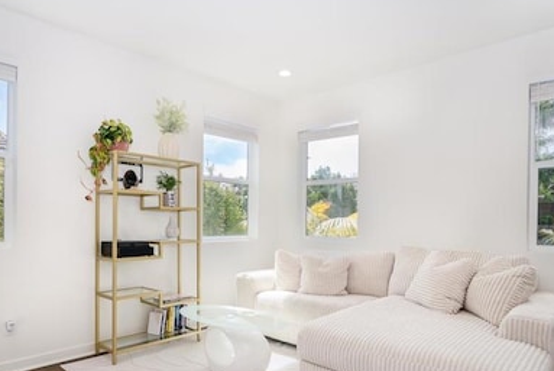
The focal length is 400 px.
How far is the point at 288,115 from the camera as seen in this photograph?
16.3ft

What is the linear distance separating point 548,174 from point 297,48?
7.44 ft

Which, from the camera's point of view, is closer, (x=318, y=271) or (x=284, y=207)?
(x=318, y=271)

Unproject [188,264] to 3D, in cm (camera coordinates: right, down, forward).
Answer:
(-91, 81, 394)

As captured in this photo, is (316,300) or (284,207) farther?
(284,207)

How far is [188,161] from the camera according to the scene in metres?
3.60

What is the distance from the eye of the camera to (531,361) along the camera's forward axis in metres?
1.89

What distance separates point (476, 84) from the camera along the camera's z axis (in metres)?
3.59

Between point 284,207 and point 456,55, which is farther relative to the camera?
point 284,207

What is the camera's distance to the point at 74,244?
310cm

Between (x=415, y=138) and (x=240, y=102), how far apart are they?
1926 millimetres

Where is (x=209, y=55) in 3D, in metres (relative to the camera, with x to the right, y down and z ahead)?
(-0.62, -1.15, 3.70)

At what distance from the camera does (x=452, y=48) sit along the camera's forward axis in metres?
3.60

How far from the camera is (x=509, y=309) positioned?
2511mm

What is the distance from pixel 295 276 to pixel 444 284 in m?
1.43

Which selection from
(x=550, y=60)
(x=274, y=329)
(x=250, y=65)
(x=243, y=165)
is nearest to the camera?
(x=274, y=329)

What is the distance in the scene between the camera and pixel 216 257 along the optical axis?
13.8 ft

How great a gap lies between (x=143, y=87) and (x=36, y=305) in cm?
205

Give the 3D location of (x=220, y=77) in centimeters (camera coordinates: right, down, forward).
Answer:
(-60, -110, 424)

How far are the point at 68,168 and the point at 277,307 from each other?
212cm

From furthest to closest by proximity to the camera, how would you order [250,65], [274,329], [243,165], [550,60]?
[243,165] > [250,65] > [550,60] > [274,329]

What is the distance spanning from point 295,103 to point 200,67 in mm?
1373

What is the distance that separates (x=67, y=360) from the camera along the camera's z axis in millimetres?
2950
